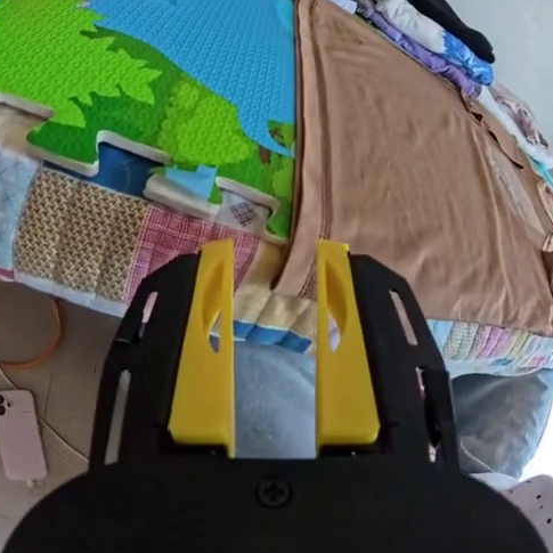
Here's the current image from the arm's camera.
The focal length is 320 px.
camera range to point <64, 202> (mm) = 180
point <169, 200> camera distance (mm) = 195
line length point <392, 111> to point <110, 180> (mm) = 380
